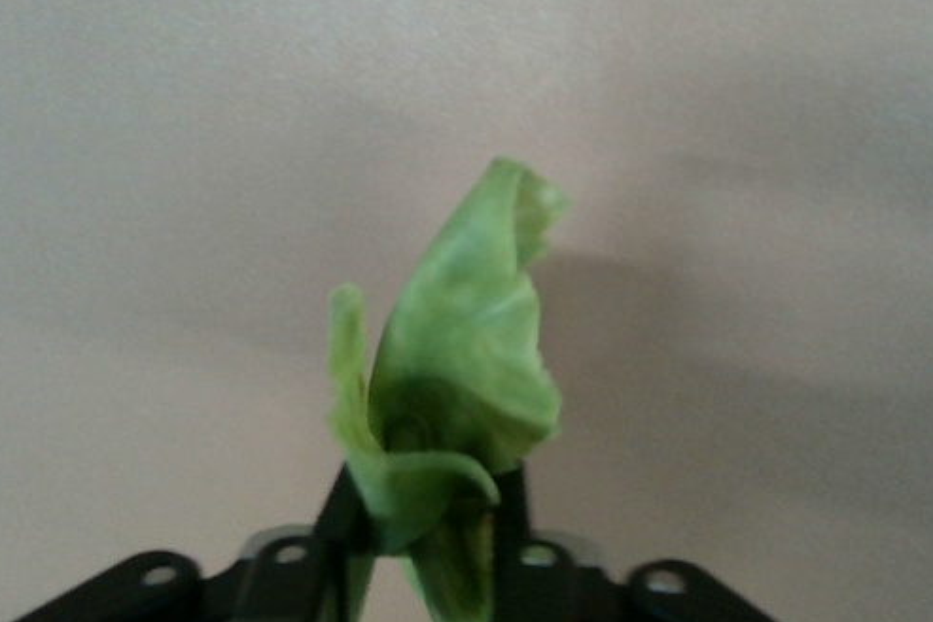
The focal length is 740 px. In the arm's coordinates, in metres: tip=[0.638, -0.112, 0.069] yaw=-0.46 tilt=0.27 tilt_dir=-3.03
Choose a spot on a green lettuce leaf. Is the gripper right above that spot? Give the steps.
Green lettuce leaf: pixel (457, 360)
Spot straight below the gripper: (431, 521)
Error right in the image ≈ 0.010 m
Error up in the image ≈ 0.043 m
Image right, in the arm's axes = (cos(yaw), sin(yaw)) = (cos(-0.46), sin(-0.46)) = (0.896, -0.444)
Image up, in the arm's axes = (-sin(yaw), cos(yaw)) = (0.444, 0.896)
Move = error right · image right + error up · image up = 0.010 · (0.896, -0.444) + 0.043 · (0.444, 0.896) = (0.028, 0.034) m
Goal = tip + move = (0.638, -0.112) + (0.028, 0.034) = (0.666, -0.078) m
Length of the move = √(0.028² + 0.034²) = 0.044 m
Lined up (within 0.02 m)? 0.044 ≥ 0.02, so no
